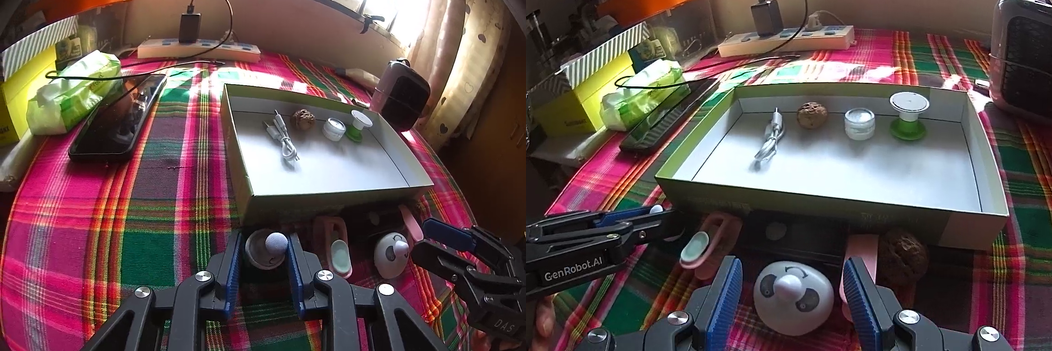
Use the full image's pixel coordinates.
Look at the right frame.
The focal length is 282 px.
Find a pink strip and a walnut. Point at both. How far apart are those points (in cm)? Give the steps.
Pink strip: pixel (861, 247), depth ≈ 14.6 cm
Walnut: pixel (812, 114), depth ≈ 24.1 cm
Difference in the image plane ≈ 10.0 cm
Depth difference = 24.1 - 14.6 = 9.5 cm
Straight-line distance = √(difference in the image plane² + depth difference²) = √(10.0² + 9.5²) = 13.8 cm
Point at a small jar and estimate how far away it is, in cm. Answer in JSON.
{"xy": [859, 124], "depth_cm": 22.6}
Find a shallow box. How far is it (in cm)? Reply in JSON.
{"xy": [838, 215], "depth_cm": 15.9}
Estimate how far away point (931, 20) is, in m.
0.44
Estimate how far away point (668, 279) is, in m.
0.18
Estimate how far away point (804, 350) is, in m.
0.13
